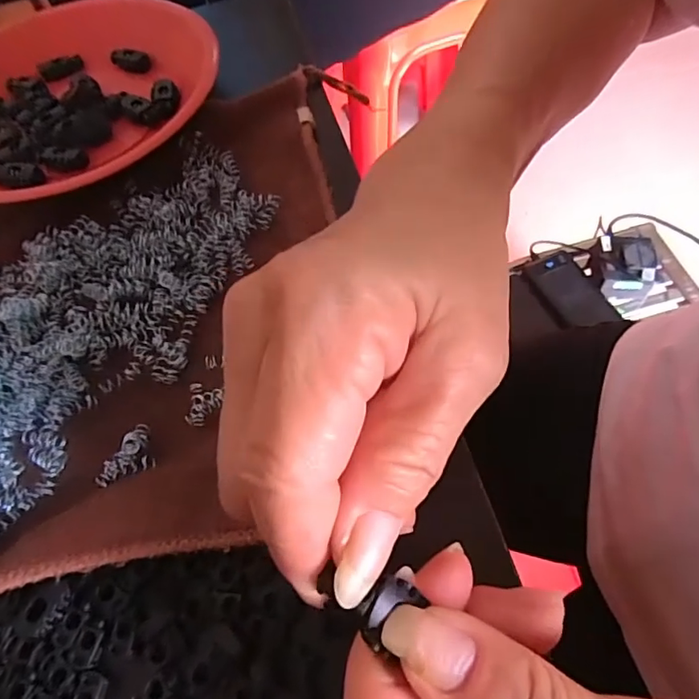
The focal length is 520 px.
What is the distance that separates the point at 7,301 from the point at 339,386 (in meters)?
0.223

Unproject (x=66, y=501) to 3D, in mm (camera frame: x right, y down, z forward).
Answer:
(-112, 60, 205)

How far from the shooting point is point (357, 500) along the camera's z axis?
0.119 m

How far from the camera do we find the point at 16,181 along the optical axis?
298 mm

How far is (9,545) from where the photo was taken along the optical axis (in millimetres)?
196

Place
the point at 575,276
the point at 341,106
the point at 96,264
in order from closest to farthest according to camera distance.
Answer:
the point at 96,264 < the point at 575,276 < the point at 341,106

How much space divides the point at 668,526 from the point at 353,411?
0.769 ft

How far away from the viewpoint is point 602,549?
30.8 cm

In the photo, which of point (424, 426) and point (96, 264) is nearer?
point (424, 426)

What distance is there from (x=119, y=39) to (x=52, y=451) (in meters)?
0.292

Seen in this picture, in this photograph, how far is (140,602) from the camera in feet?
0.616

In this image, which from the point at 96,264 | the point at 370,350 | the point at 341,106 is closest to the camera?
the point at 370,350

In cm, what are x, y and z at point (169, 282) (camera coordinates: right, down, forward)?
(-8.8, -3.3, 25.4)

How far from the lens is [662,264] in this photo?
29.35 inches

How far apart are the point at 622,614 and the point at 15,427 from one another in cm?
33.8

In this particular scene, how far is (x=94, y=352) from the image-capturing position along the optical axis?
240 millimetres

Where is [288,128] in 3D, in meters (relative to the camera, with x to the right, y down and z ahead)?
(-0.036, -0.130, 0.304)

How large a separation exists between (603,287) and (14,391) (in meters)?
0.707

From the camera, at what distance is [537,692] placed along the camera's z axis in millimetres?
109

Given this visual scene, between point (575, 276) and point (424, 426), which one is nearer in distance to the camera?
point (424, 426)

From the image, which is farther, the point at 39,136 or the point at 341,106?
the point at 341,106

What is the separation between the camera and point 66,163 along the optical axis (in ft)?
0.989
